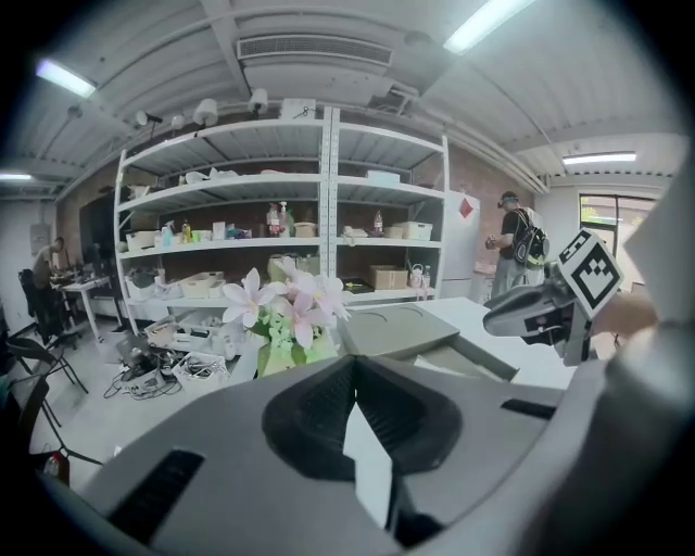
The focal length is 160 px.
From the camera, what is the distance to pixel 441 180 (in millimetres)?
1201

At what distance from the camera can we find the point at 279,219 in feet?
3.484

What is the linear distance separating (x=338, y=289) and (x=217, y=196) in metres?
1.610

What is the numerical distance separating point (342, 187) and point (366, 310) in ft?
3.437

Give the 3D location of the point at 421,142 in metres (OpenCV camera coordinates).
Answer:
(0.580, -1.089, 1.041)

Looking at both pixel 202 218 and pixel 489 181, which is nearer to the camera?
pixel 202 218

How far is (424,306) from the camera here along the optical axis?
578mm

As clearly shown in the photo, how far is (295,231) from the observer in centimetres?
108.2

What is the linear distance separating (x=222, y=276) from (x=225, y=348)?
2.068 feet

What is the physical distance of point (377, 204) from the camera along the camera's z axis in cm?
171.4

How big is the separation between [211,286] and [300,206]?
1.092m

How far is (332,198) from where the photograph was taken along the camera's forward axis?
3.379 ft

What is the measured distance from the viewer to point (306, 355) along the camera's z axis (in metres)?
0.186

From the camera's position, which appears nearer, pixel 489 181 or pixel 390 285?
pixel 390 285

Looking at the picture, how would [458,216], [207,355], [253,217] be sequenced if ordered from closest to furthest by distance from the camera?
[207,355] → [458,216] → [253,217]

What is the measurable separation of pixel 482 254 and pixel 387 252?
1810mm

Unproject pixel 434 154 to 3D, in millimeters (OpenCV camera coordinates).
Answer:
(781, -1131, 1202)

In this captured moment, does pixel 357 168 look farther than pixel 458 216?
Yes

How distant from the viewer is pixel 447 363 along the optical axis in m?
0.278

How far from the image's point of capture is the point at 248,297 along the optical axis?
17.0 cm

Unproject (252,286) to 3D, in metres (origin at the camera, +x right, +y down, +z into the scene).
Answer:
(-0.113, 0.010, 0.174)

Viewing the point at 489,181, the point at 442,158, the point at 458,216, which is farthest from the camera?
the point at 489,181

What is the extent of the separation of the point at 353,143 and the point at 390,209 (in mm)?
818
